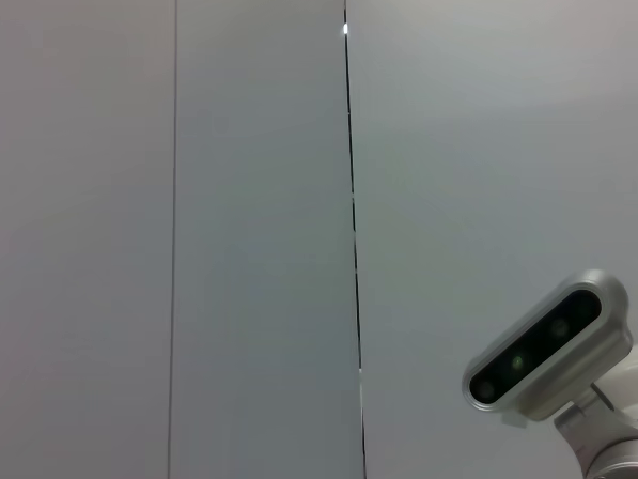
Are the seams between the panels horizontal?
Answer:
No, they run roughly vertically.
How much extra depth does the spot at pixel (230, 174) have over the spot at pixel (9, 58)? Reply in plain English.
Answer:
That's about 217 millimetres.
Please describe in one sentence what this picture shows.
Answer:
The picture shows a plain, pale grey panelled surface with vertical seams, with a silver device resembling a camera, mounted on an arm, at the lower right.
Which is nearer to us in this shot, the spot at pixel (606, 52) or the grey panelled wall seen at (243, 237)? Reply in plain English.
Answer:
Going with the grey panelled wall seen at (243, 237).
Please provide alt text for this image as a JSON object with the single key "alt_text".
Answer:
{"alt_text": "A silver camera-like device with a dark front, tilted in front of pale grey panels."}
